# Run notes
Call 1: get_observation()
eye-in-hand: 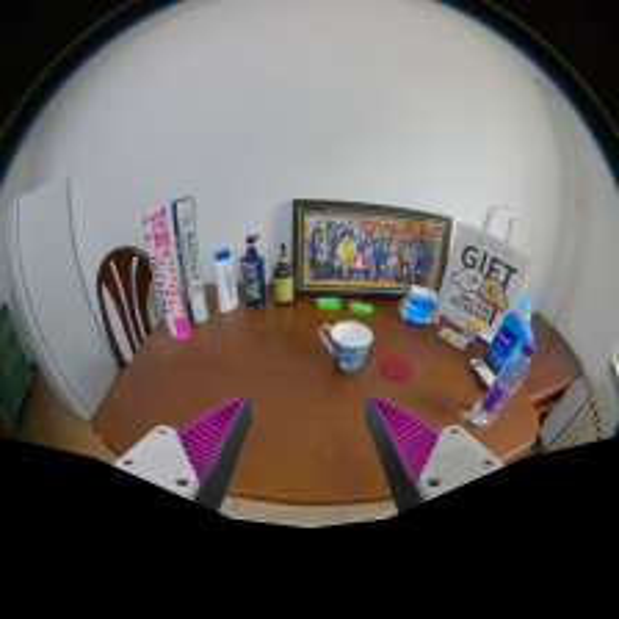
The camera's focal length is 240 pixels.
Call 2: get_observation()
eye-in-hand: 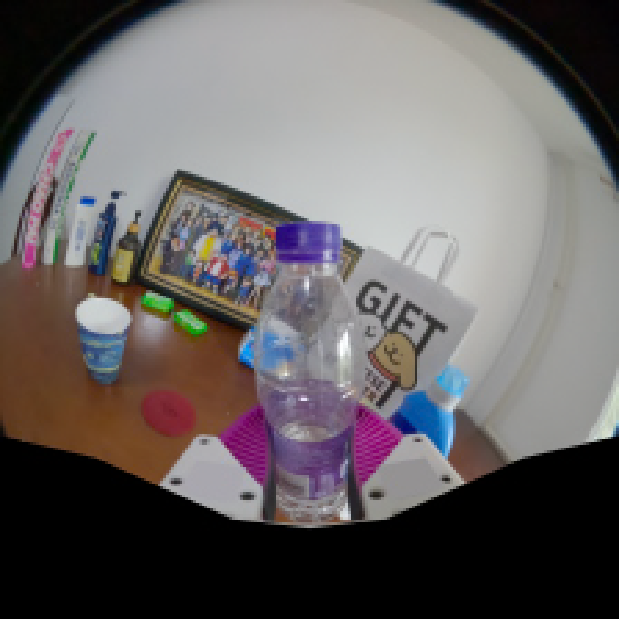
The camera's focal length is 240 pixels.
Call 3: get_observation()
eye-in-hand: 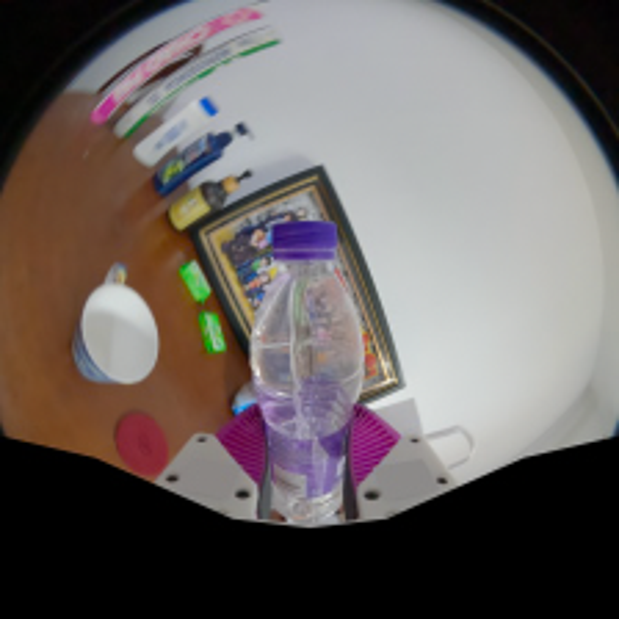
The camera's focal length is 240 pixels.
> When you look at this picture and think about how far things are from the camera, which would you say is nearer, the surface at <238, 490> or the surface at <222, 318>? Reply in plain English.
The surface at <238, 490> and the surface at <222, 318> differ in depth, and the closer of them is the surface at <238, 490>.
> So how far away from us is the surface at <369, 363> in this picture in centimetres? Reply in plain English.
The camera's distance to the surface at <369, 363> comes out to 61.2 centimeters.
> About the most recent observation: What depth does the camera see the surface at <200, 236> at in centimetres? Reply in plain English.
From where the picture was taken, the surface at <200, 236> is about 49.6 centimeters away.
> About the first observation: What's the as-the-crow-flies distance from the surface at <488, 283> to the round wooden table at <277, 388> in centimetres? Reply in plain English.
The round wooden table at <277, 388> lies at a distance from the surface at <488, 283> of about 71.3 centimeters.
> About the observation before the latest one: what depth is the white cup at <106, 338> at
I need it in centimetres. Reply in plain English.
The estimated depth of the white cup at <106, 338> from the camera is 21.6 centimeters.
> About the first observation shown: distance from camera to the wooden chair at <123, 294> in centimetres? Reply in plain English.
The distance between the lens and the wooden chair at <123, 294> is 78.8 centimeters.
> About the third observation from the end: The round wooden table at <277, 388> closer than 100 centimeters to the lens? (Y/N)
Y
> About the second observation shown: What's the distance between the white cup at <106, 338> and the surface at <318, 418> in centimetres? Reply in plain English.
The direct distance between the white cup at <106, 338> and the surface at <318, 418> works out to 28.6 centimeters.
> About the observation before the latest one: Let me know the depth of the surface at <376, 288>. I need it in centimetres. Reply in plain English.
The scene depth at the surface at <376, 288> is 52.1 centimeters.
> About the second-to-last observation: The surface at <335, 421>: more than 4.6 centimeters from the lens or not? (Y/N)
Y
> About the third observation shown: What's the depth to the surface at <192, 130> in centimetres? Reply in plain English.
The surface at <192, 130> sits 35.8 centimeters from the camera.
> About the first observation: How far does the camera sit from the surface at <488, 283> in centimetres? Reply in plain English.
The camera sees the surface at <488, 283> at a depth of 63.0 centimeters.
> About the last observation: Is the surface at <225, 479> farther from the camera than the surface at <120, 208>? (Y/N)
N
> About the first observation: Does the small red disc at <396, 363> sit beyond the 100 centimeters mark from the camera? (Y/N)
N
